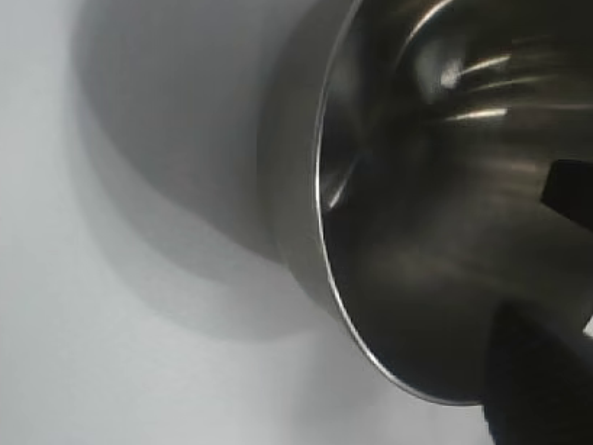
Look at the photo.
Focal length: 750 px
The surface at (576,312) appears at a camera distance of 33.7 centimeters.
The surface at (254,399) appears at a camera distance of 36.5 centimeters.
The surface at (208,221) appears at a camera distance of 34.3 centimeters.
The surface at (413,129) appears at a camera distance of 37.6 centimeters.
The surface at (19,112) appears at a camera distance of 28.8 centimeters.
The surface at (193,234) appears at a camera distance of 33.6 centimeters.
